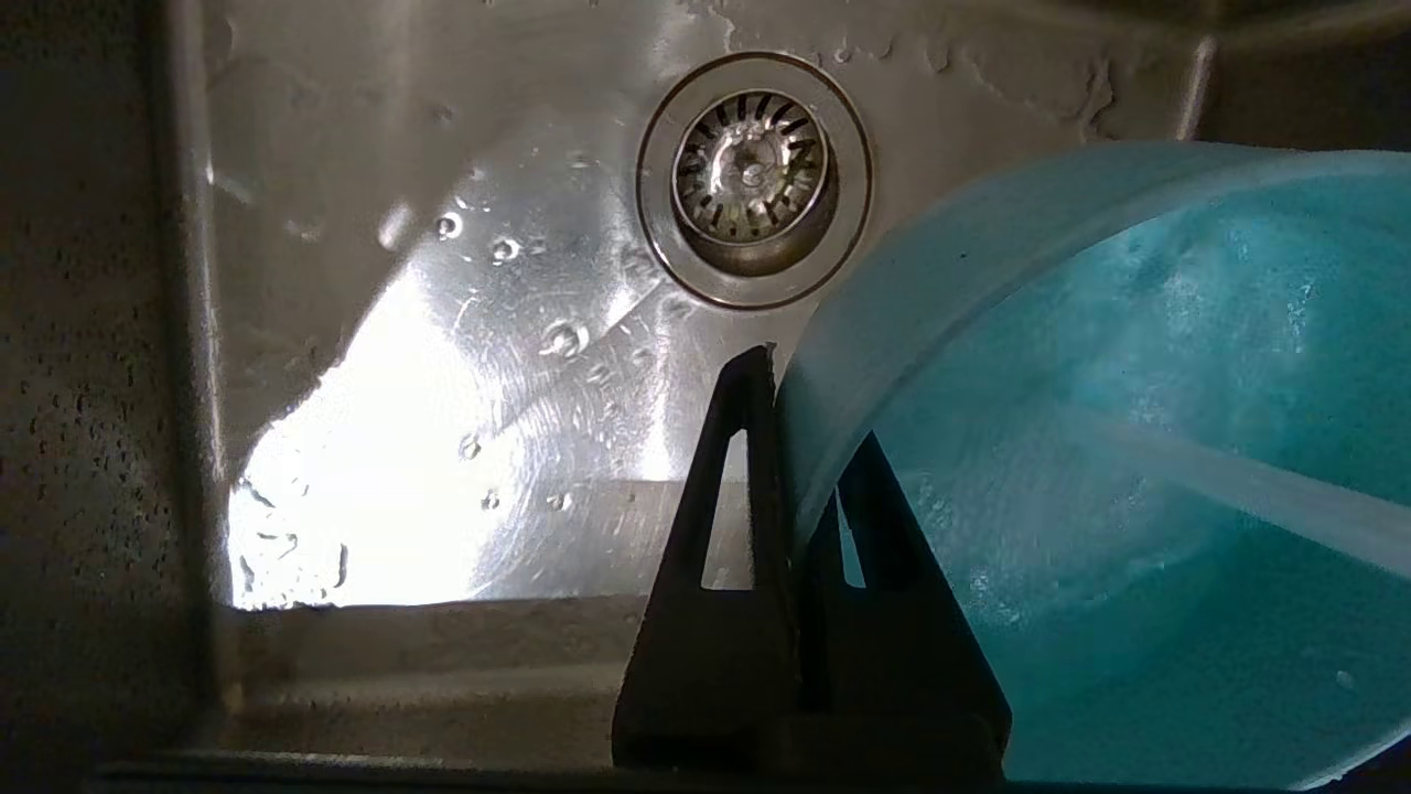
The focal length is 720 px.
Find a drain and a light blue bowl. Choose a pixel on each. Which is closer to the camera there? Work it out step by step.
Drain: pixel (756, 172), depth ≈ 32.7 cm
Light blue bowl: pixel (1153, 288), depth ≈ 14.0 cm
Comparison: 14.0 < 32.7
Closer: light blue bowl
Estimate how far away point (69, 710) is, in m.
0.23
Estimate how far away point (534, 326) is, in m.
0.32
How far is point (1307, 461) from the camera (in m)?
0.14
